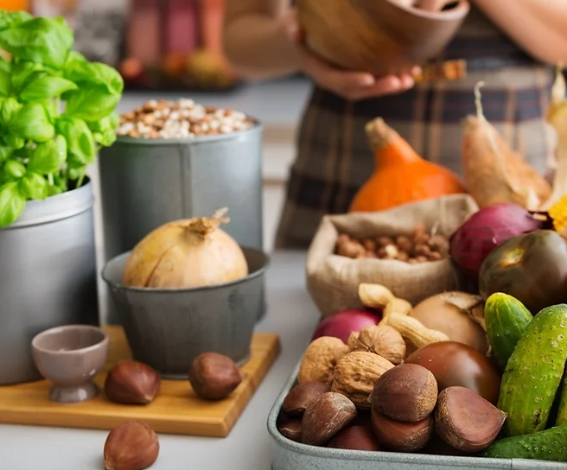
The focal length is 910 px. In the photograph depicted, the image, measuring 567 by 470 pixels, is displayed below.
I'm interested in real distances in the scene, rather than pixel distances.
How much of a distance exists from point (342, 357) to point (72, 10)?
2.43 m

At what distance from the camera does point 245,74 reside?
1.37 meters

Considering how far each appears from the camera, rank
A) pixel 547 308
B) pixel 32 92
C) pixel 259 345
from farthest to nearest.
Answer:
1. pixel 259 345
2. pixel 32 92
3. pixel 547 308

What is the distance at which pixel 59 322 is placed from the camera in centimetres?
71

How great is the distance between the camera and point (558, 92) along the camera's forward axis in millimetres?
817

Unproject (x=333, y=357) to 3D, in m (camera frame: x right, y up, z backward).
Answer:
(0.03, -0.08, -0.59)

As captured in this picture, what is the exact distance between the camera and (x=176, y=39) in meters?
2.68

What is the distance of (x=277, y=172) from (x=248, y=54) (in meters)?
0.81

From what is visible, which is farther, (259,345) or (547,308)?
(259,345)

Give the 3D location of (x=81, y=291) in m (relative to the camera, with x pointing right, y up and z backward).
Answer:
(-0.16, -0.04, -0.72)

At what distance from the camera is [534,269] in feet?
1.85

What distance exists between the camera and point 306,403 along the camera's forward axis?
0.54 m

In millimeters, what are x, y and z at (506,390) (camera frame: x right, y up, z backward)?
(127, -89, -513)

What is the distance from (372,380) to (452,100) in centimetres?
73

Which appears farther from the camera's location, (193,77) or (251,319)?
(193,77)

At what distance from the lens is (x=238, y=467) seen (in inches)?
22.8

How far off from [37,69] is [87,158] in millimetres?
73

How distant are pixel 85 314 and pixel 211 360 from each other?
0.46ft

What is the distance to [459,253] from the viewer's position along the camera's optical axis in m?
0.68

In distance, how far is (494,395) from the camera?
532mm

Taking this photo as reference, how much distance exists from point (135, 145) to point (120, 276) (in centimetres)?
12

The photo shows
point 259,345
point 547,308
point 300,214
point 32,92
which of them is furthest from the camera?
point 300,214

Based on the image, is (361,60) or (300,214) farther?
(300,214)
